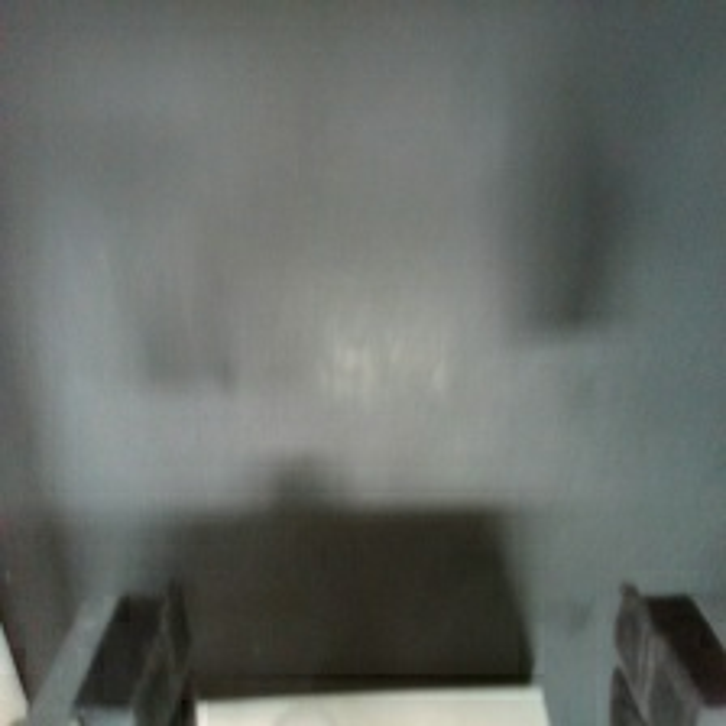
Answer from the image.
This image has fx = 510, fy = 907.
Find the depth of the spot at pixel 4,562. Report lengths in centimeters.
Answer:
10.5 cm
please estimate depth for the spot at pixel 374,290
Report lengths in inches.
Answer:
3.6 in
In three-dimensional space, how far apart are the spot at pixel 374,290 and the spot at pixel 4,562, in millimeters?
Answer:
83 mm
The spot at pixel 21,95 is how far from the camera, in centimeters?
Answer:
7.6 cm
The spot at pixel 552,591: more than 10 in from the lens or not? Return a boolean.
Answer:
false
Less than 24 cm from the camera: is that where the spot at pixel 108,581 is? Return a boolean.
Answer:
true
